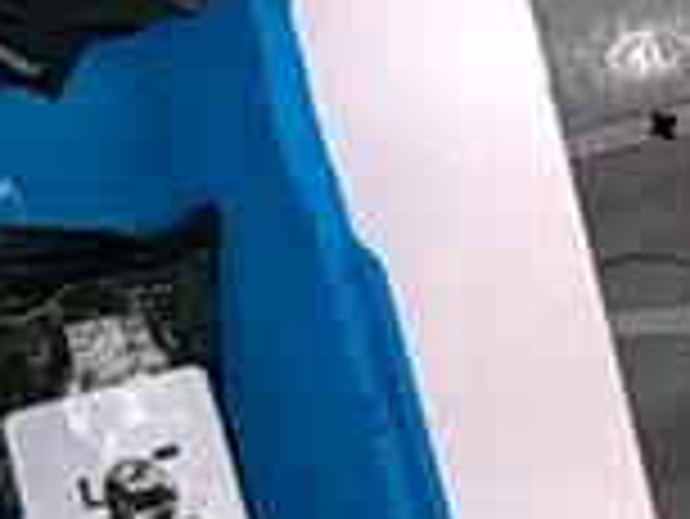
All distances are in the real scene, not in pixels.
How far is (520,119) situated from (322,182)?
7.22 inches

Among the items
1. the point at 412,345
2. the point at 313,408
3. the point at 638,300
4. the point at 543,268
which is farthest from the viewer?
the point at 638,300

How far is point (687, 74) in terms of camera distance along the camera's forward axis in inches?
73.39

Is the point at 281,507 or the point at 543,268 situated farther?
the point at 543,268

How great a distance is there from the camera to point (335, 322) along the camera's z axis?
30.4 cm

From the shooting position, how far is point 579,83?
65.87 inches

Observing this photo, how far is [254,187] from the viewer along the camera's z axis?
311mm

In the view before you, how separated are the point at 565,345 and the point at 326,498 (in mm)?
183

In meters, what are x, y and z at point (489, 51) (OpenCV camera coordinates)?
(0.067, -0.095, 0.447)

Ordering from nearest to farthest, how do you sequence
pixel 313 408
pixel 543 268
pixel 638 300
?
pixel 313 408 → pixel 543 268 → pixel 638 300

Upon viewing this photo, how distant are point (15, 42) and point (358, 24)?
0.152m

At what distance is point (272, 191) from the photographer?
30.7 cm

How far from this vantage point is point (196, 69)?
315 mm

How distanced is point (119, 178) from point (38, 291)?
0.057 m

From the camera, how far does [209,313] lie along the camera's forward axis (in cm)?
32.4

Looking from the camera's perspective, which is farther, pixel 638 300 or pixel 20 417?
pixel 638 300

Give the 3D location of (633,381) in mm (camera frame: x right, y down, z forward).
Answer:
(516, 219, 1687)

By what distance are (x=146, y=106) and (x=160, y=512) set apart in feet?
0.421

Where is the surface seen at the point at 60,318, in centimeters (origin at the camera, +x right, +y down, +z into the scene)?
(-7.6, 1.7, 29.1)

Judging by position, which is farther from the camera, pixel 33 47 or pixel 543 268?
pixel 543 268

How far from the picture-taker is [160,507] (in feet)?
0.962

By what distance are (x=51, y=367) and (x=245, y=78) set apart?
98mm

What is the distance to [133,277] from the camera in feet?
0.999
